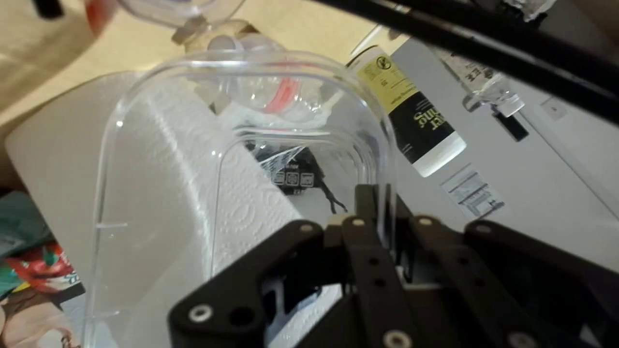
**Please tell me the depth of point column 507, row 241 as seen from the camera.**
I'd estimate 11.1 cm.

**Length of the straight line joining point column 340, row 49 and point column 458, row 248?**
About 43.4 cm, straight-line.

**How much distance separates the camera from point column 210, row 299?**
I'd say 8.7 cm.

